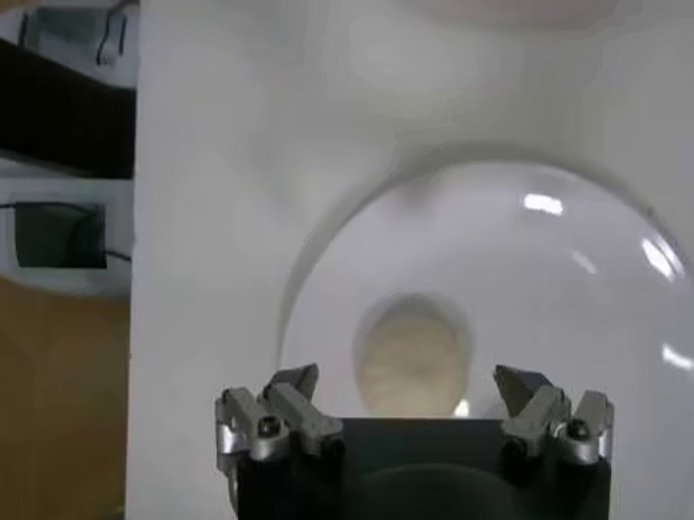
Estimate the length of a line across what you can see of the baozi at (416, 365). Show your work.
Actual span ≈ 8.1 cm
Endpoints: (358, 365), (466, 365)
Span in pixels = 466 − 358 = 108 px
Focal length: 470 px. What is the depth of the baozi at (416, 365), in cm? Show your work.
Distance = focal length × actual span ÷ span in pixels = 470 × 8.1 ÷ 108 = 35.2 cm
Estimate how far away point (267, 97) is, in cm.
36.5
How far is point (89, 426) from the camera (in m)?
1.119
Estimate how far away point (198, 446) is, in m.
0.349
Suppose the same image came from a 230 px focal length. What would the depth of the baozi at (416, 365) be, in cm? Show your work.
Distance = focal length × actual span ÷ span in pixels = 230 × 8.1 ÷ 108 = 17.2 cm
